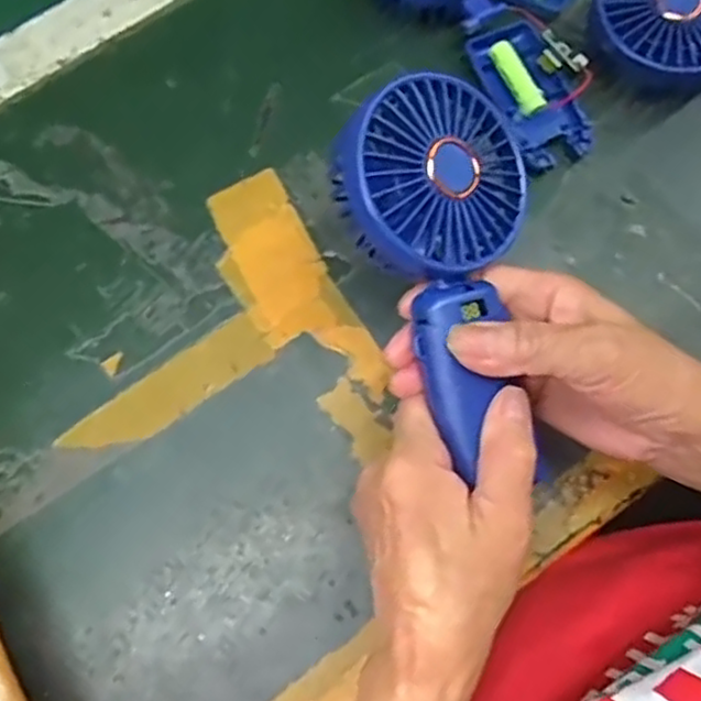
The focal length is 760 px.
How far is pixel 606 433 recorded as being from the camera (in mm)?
337

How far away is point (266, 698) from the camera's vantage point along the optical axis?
1.267 feet

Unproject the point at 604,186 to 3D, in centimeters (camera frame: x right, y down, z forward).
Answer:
(15.0, -9.7, 44.2)

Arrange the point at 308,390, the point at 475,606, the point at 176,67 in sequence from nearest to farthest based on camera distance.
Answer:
the point at 475,606
the point at 308,390
the point at 176,67

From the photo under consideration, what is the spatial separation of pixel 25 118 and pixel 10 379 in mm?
160

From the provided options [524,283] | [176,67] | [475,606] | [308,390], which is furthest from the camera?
[176,67]

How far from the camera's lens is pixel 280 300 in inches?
16.95

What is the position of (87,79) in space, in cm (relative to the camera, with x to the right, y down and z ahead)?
(-16.2, -16.7, 45.3)

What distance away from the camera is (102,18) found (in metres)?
0.458

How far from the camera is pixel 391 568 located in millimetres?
320

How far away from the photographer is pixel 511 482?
0.309 meters

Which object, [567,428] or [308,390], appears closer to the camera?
[567,428]

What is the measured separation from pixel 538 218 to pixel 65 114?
11.50 inches

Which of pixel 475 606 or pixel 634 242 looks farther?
pixel 634 242

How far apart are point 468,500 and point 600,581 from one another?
0.148 metres

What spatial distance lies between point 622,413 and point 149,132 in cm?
31.1

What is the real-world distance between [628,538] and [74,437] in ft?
1.045

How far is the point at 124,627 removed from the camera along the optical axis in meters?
0.392

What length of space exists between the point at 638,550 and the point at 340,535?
0.168 m

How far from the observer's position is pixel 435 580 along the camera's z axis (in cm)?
30.8

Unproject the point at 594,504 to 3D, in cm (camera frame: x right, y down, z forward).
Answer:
(12.6, 7.9, 40.2)

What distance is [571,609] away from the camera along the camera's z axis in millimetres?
403

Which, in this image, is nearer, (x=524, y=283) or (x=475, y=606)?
(x=475, y=606)
